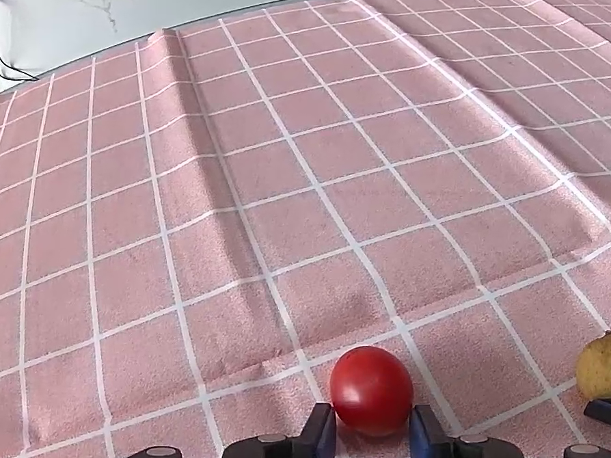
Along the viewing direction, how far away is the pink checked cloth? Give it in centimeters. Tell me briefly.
Estimated at 21.7 centimeters.
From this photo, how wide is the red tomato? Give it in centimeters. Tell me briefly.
Approximately 2.6 centimeters.
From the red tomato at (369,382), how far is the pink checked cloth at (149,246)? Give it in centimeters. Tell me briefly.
It comes to 12.9 centimeters.
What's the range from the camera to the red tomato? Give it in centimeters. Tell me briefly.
Somewhere near 15.4 centimeters.
